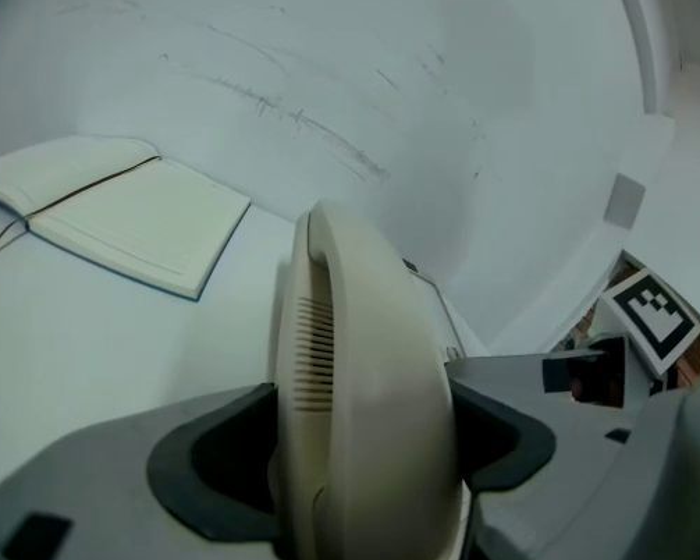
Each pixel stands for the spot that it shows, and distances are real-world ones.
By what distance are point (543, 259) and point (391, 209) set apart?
26.41 inches

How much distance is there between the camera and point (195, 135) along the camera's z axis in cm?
21.6

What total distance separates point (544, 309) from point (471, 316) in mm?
553

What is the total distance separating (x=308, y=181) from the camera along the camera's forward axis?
298mm

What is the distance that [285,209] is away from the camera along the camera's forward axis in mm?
313

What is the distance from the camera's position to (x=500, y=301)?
25.83 inches

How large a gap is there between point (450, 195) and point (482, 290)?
0.357m

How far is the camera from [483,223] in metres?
0.428

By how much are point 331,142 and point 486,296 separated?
0.624 metres

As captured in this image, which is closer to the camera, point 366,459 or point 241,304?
point 366,459

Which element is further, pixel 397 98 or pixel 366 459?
pixel 397 98

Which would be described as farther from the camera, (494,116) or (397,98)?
(494,116)

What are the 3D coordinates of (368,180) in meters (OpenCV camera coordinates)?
(0.028, -0.160, 0.318)

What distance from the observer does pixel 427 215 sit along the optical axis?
382 mm

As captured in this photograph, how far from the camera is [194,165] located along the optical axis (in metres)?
0.238

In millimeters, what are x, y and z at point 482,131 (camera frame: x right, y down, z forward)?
(241, -277, 300)

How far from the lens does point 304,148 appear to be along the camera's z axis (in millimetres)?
269

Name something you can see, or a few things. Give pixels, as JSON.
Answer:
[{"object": "handset", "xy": [358, 401]}]
